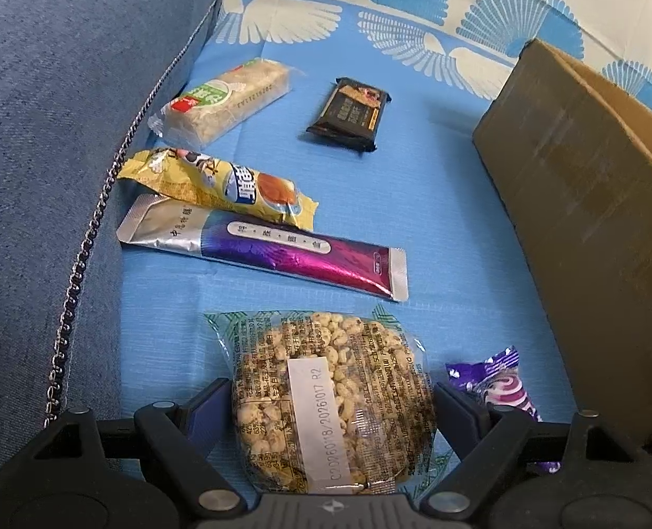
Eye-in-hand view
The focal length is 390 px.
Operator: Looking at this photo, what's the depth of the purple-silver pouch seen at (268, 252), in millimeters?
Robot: 200 mm.
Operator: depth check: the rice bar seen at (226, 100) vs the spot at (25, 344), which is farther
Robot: The rice bar seen at (226, 100).
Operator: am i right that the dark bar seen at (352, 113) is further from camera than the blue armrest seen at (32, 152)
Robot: Yes.
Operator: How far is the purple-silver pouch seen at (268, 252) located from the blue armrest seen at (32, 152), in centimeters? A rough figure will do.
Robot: 13 cm.
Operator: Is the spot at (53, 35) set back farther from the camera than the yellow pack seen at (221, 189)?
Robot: No.
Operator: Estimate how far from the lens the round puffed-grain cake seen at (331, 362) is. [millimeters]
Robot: 137 mm.
